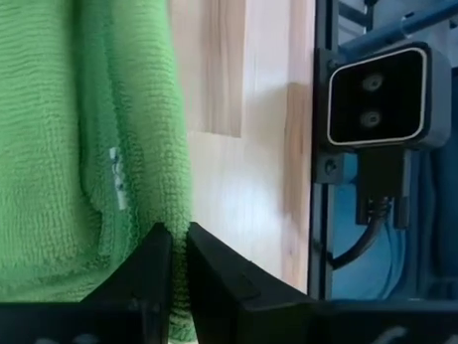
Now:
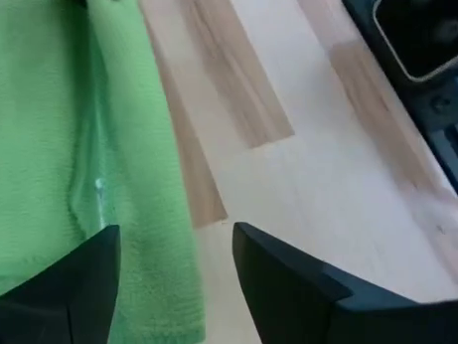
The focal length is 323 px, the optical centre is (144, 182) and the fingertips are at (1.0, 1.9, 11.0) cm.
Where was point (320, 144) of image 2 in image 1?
[252, 156]
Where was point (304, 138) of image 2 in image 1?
[244, 144]
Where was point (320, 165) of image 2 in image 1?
[245, 172]
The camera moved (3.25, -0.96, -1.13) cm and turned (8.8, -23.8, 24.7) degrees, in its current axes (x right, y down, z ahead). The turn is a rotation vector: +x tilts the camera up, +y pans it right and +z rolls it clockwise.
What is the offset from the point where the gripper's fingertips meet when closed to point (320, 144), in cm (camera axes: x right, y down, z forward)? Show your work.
In image 1: (252, 156)
Lens distortion: small
Without the rotation = (252, 156) rotated by (-8.8, 23.8, -24.7) degrees = (412, 118)
Shift in x = 412 - 320 = 92 px
Pixels from centre = 412 - 144 = 268 px
Depth = (focal length * move right - pixels from centre * move ahead) / shift = (323 * 3.25 - 268 * (-1.13)) / 92 = (1049.75 - (-302.84)) / 92 = 1352.59 / 92 = 14.7 cm
Right of the camera = (x - centre x) * depth / focal length = (320 - 144) * 14.7 / 323 = 8.0 cm
Down from the camera = (y - centre y) * depth / focal length = (144 - 182) * 14.7 / 323 = -1.7 cm
From the fingertips = (right, down, depth) - fingertips = (8.0, -1.7, 14.7) - (1.0, 1.9, 11.0) = (7.0, -3.6, 3.7) cm
Would the fingertips close on that exact spot? no
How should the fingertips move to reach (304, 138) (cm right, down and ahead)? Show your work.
In image 1: (244, 144)
Lens distortion: small
Without the rotation = (244, 144) rotated by (-8.8, 23.8, -24.7) degrees = (393, 110)
Shift in x = 393 - 304 = 89 px
Pixels from centre = 393 - 144 = 249 px
Depth = (focal length * move right - pixels from centre * move ahead) / shift = (323 * 3.25 - 249 * (-1.13)) / 89 = (1049.75 - (-281.37)) / 89 = 1331.12 / 89 = 15.0 cm
Right of the camera = (x - centre x) * depth / focal length = (304 - 144) * 15.0 / 323 = 7.4 cm
Down from the camera = (y - centre y) * depth / focal length = (138 - 182) * 15.0 / 323 = -2.0 cm
From the fingertips = (right, down, depth) - fingertips = (7.4, -2.0, 15.0) - (1.0, 1.9, 11.0) = (6.4, -3.9, 4.0) cm
Would the fingertips close on that exact spot? no
